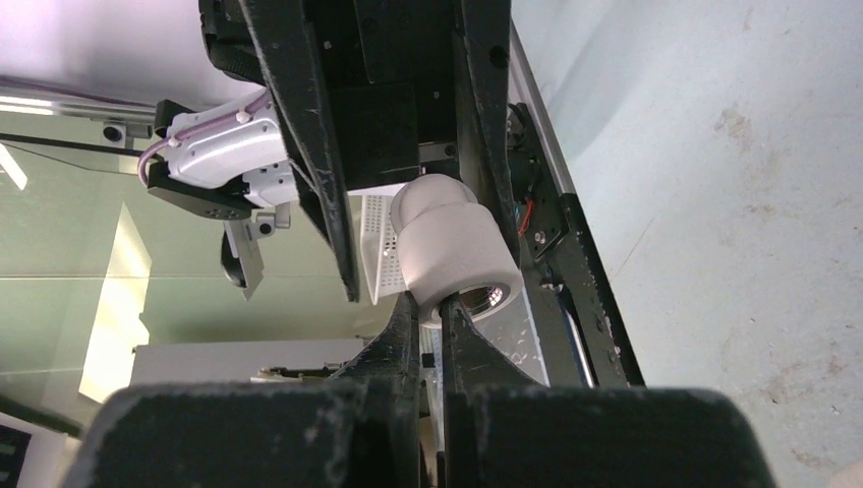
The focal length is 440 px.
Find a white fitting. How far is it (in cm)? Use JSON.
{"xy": [451, 246], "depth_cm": 13.4}
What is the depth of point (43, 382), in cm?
213.3
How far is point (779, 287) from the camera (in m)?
0.268
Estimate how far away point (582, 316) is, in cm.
44.4
